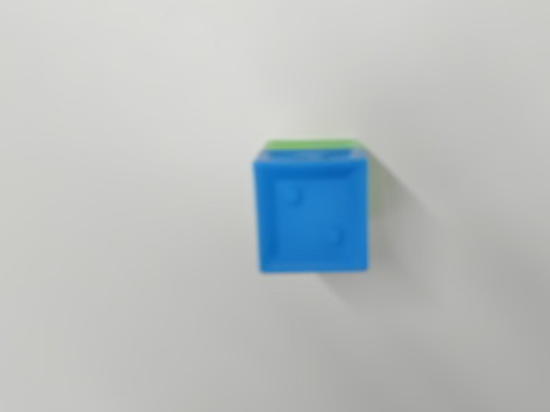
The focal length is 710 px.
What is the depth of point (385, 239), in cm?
45.0
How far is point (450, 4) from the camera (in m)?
0.413
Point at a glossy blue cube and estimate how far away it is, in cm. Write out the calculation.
Pixel: (310, 182)
Edges: (257, 206), (367, 206)
Span in pixels = 367 - 257 = 110 px
Actual span ≈ 5.2 cm
Distance = focal length * actual span / span in pixels = 710 * 5.2 / 110 = 33.6 cm
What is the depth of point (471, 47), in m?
0.419
